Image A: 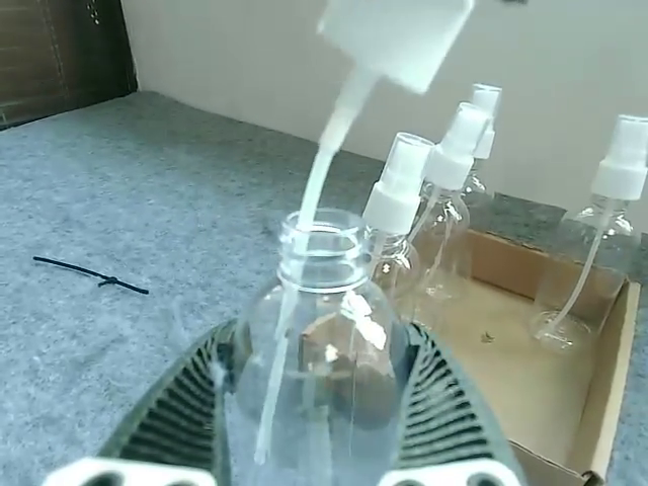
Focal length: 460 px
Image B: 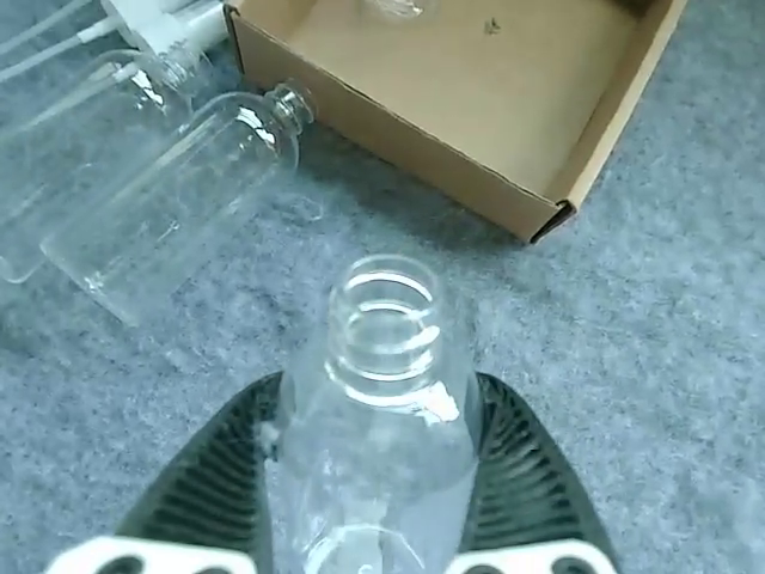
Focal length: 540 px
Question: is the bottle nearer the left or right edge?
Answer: left

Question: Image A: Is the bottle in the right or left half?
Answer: right

